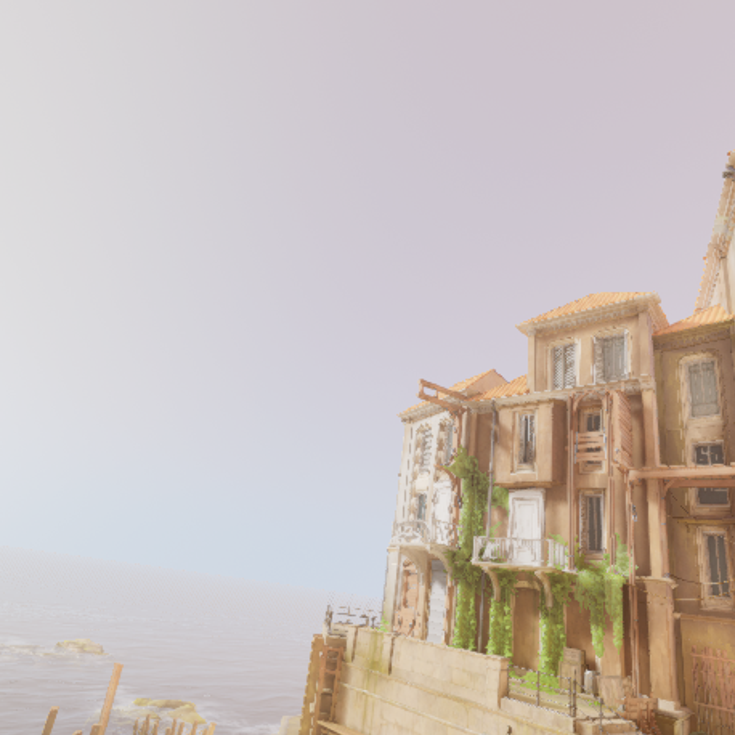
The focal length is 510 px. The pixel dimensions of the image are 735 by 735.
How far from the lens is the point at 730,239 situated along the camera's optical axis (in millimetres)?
23286

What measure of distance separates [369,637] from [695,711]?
40.5 feet

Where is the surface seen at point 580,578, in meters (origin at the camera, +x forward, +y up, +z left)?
(20.51, -8.76, -8.69)

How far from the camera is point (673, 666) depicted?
58.9ft

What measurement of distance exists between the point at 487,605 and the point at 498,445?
24.9 feet

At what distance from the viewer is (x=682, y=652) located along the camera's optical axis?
19.1m

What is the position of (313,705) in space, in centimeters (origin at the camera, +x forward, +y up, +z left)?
(2182, -1544, 243)

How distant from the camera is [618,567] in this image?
2021 centimetres

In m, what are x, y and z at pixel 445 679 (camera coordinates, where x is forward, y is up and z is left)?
(17.59, -11.36, -2.81)

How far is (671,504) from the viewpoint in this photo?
21.7 m

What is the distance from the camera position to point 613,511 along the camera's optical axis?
21.2 metres

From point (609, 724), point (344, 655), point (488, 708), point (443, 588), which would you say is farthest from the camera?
point (443, 588)

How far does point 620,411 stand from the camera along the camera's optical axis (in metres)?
21.3

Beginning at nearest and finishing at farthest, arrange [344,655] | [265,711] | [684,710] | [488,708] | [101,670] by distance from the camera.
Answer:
1. [488,708]
2. [684,710]
3. [344,655]
4. [265,711]
5. [101,670]

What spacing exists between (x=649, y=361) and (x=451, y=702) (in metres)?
16.2

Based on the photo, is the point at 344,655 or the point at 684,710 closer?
the point at 684,710

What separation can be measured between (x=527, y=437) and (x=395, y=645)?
455 inches

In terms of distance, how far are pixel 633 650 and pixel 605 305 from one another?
48.6 ft

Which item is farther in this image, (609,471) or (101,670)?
(101,670)

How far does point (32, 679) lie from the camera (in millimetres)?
41150

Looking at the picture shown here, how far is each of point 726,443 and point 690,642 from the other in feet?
26.5

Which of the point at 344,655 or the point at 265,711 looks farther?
the point at 265,711

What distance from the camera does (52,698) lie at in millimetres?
36578
